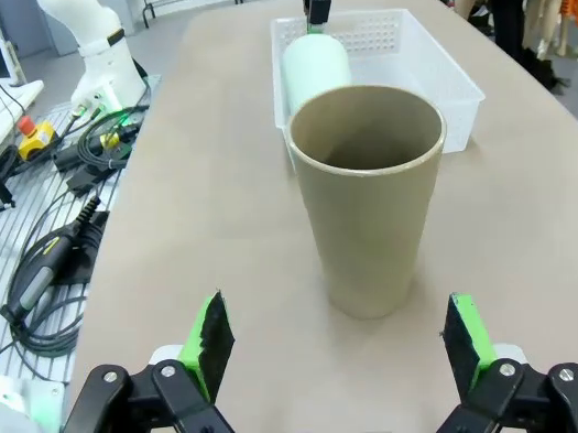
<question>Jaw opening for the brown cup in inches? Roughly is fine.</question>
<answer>3 inches.</answer>
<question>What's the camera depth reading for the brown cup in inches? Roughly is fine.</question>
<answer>8 inches.</answer>
